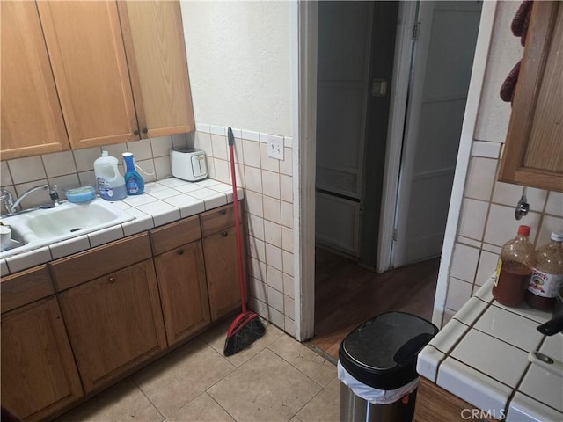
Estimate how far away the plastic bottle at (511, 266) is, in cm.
98.3
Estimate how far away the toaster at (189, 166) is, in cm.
213.3
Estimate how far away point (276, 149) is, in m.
1.74
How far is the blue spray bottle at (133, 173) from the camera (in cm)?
193.6
